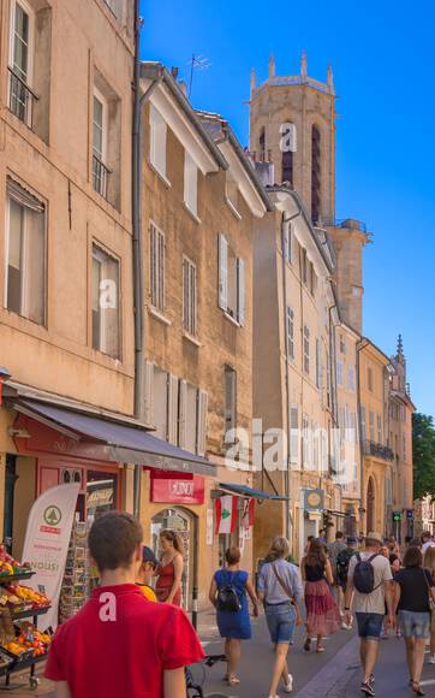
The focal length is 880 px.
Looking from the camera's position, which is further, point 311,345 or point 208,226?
point 311,345

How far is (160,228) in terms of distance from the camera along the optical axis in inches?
740

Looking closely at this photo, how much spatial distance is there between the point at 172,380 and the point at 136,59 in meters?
6.06

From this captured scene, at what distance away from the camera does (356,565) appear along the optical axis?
984 cm

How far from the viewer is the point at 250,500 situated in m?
25.3

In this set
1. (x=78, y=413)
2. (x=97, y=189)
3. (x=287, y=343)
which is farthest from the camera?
(x=287, y=343)

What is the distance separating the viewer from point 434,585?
985 centimetres

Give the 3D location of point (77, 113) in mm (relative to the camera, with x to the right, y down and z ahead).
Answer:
(-2160, -3597, 15038)

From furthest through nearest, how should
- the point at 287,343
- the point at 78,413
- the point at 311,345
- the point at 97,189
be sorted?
the point at 311,345, the point at 287,343, the point at 97,189, the point at 78,413

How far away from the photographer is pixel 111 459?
481 inches

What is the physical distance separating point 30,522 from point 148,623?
8157mm

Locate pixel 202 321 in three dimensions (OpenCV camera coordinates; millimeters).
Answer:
(-319, -559, 21071)

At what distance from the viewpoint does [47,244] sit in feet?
44.1

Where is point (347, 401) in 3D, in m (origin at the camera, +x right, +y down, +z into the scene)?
(6.75, 2.74, 45.38)

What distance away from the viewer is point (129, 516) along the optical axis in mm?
3033

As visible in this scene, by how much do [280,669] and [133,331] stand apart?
8.89 meters

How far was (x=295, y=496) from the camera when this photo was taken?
29436 millimetres

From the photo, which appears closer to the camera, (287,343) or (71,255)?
(71,255)

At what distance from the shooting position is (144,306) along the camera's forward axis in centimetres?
1693

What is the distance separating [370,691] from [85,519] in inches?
244

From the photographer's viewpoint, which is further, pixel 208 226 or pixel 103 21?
pixel 208 226

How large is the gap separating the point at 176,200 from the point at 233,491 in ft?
22.5

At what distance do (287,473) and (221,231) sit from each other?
8.33 meters
